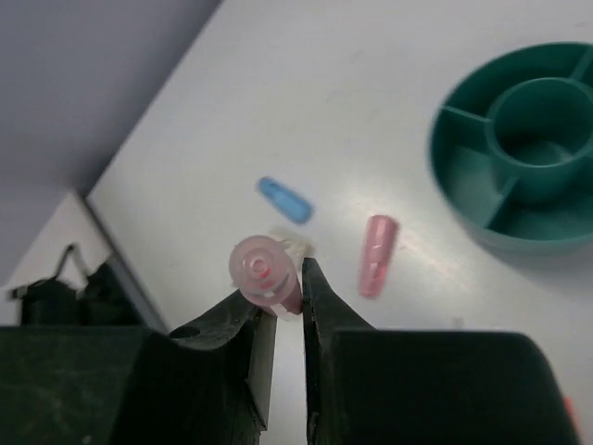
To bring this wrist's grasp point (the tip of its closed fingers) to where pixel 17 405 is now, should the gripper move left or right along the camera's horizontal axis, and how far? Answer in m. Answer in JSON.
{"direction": "left", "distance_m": 0.018}

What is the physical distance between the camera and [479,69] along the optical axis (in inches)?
11.02

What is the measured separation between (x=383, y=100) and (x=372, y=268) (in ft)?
0.639

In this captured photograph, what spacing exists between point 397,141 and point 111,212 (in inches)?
18.94

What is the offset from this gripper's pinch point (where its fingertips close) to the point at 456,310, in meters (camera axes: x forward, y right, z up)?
(0.184, 0.145, -0.064)

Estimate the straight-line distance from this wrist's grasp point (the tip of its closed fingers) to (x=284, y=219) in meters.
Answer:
0.295

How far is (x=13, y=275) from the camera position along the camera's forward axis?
69.1cm

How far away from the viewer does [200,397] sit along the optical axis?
0.172 ft

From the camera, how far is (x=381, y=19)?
44.7cm

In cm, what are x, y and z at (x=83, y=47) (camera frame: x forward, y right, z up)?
(55.8, -34.3, 26.7)

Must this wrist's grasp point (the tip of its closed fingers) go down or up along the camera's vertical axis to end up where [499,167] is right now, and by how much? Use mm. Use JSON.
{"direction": "up", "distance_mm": 56}

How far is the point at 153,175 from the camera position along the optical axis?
0.581 meters

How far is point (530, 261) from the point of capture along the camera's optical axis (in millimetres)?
315

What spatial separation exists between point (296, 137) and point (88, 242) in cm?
40.6

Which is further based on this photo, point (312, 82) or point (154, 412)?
point (312, 82)

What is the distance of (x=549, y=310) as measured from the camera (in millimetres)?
300

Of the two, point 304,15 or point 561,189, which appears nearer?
point 561,189

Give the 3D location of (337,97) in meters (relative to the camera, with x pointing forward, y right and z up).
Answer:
(0.450, 0.041, 0.151)

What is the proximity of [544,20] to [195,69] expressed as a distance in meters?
0.484

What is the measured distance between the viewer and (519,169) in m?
0.236

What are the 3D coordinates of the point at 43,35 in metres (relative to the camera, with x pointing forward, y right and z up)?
(0.519, -0.377, 0.265)

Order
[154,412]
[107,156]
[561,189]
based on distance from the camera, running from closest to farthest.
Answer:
[154,412], [561,189], [107,156]

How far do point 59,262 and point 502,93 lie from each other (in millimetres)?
700

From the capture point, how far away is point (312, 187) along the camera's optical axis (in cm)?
43.6

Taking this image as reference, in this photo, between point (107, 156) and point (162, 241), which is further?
point (107, 156)

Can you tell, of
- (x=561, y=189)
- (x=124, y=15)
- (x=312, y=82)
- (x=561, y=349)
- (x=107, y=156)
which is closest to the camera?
(x=561, y=189)

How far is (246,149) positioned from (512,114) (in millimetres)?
333
